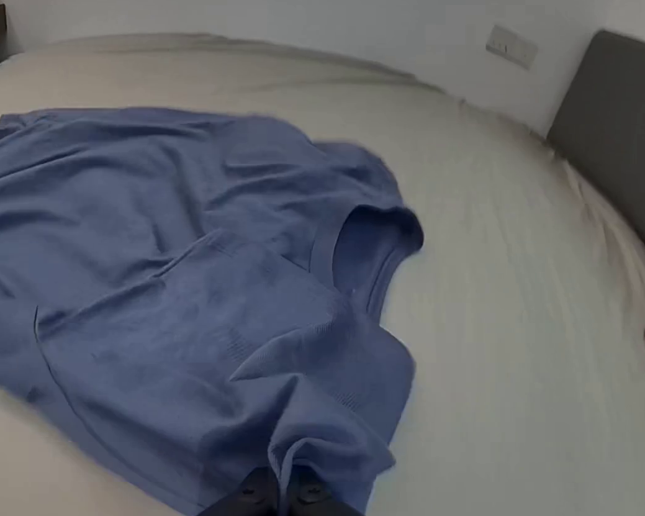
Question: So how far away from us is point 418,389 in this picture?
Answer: It's roughly 23.4 cm from the lens.

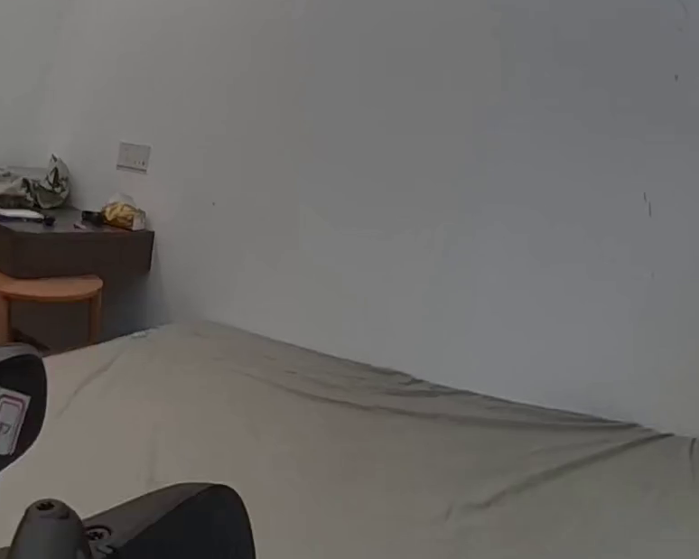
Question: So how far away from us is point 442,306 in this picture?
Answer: It's roughly 148.2 cm from the lens.

